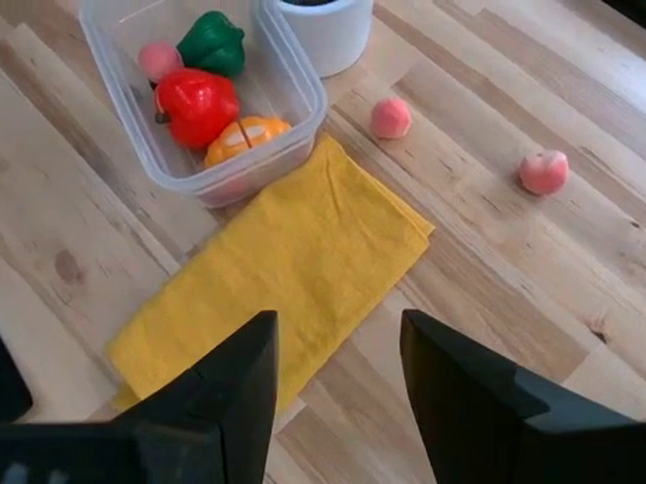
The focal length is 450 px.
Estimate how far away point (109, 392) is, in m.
0.326
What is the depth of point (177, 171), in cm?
35.4
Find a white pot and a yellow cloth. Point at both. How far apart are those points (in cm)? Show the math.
White pot: pixel (332, 25), depth ~ 32.3 cm
Yellow cloth: pixel (319, 245), depth ~ 33.5 cm
Offset in the image plane ~ 15.8 cm
Depth offset = 33.5 - 32.3 = 1.2 cm
Total distance = sqrt(offset in the image plane**2 + depth offset**2) = sqrt(15.8**2 + 1.2**2) = 15.8 cm
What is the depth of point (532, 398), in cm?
6.3
